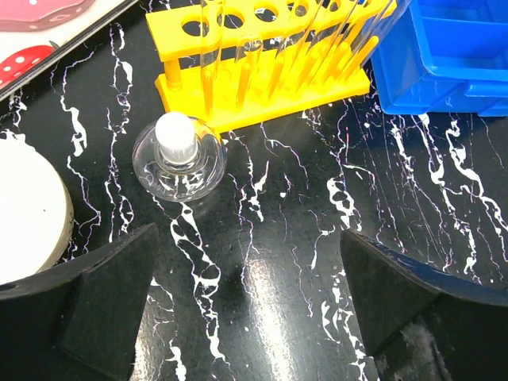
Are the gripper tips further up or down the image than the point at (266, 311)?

up

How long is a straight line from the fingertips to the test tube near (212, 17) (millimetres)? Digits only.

177

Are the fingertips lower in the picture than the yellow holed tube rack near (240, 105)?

yes

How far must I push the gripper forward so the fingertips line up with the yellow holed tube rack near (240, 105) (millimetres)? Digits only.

185

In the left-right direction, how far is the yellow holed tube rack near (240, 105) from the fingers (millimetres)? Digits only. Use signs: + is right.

-14

